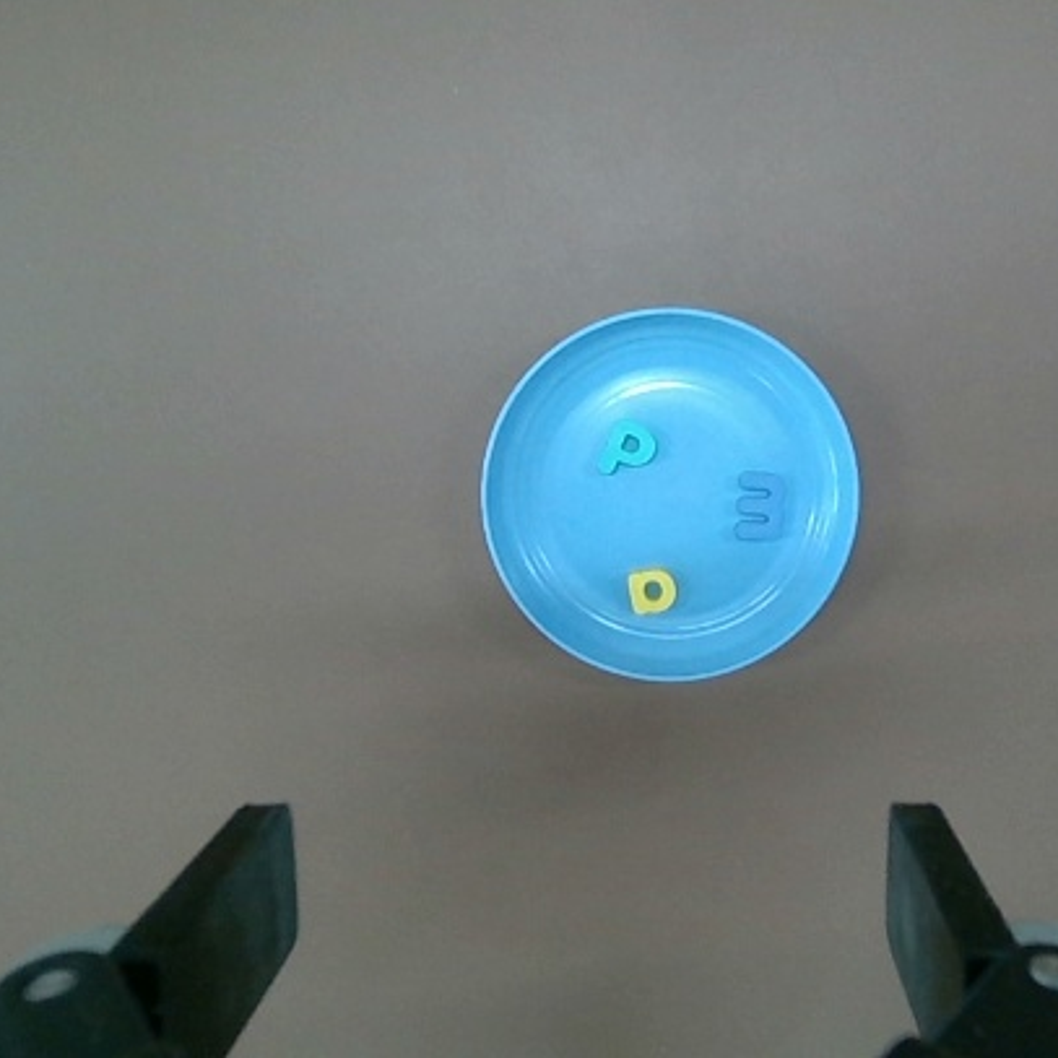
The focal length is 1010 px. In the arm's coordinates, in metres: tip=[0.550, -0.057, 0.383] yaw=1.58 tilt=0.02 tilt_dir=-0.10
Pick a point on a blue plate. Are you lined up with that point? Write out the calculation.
Blue plate: pixel (669, 466)
Going straight down, the gripper lands at: (641, 481)
Error right in the image ≈ 0.016 m
Error up in the image ≈ 0.008 m
Image right, in the arm's axes = (cos(yaw), sin(yaw)) = (cos(1.58), sin(1.58)) = (-0.009, 1.000)
Image up, in the arm's axes = (-sin(yaw), cos(yaw)) = (-1.000, -0.009)
Move = error right × image right + error up × image up = 0.016 × (-0.009, 1.000) + 0.008 × (-1.000, -0.009) = (-0.008, 0.016) m
New position = tip + move = (0.550, -0.057) + (-0.008, 0.016) = (0.542, -0.041) m
Length of the move = √((-0.008)² + 0.016²) = 0.018 m
Lined up (within 0.02 m)? 0.018 < 0.02, so yes
